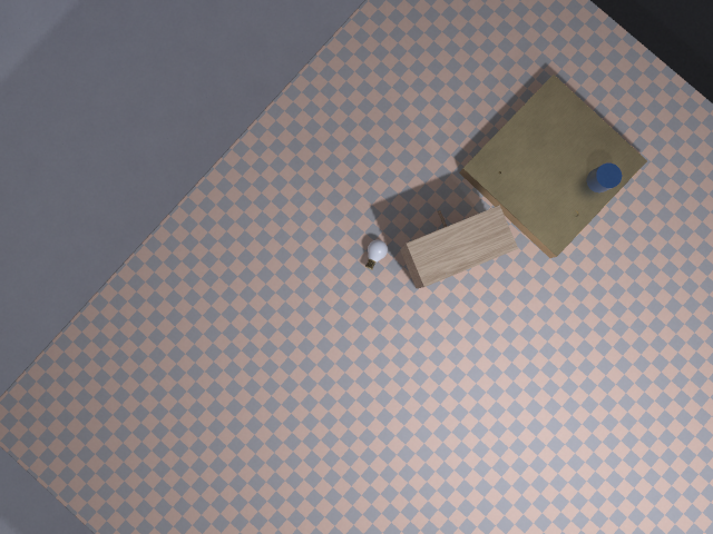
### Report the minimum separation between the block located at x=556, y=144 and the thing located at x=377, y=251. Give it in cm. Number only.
16.5

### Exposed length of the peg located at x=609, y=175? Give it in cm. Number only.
3.5

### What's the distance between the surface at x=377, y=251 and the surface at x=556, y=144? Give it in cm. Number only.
32.2

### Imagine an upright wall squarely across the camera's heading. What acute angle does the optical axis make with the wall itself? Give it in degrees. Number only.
4

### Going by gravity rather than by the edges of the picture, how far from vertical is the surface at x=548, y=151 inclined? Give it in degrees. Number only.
90

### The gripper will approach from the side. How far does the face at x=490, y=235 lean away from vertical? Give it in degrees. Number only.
90

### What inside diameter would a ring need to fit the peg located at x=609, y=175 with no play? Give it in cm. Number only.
3.8

